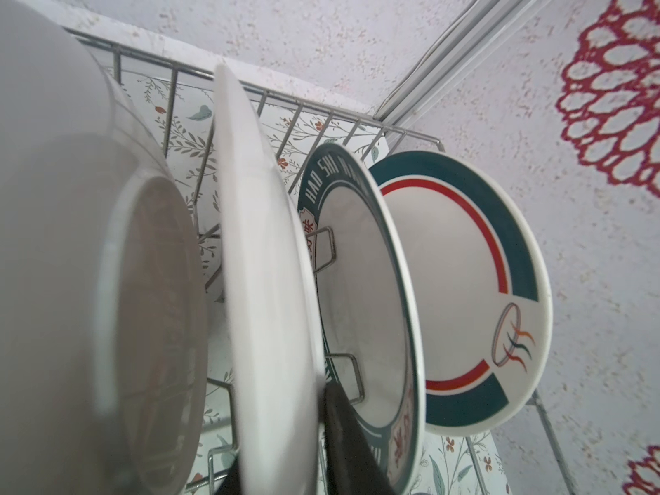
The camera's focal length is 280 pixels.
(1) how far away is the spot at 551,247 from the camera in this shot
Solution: 34.9 cm
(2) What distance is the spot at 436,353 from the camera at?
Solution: 19.8 cm
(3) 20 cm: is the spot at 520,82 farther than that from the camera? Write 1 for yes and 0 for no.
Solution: 1
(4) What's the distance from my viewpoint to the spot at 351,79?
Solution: 40.5 cm
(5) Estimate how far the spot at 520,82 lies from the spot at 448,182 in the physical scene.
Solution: 27.9 cm
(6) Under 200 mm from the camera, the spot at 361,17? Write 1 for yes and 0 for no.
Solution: 0
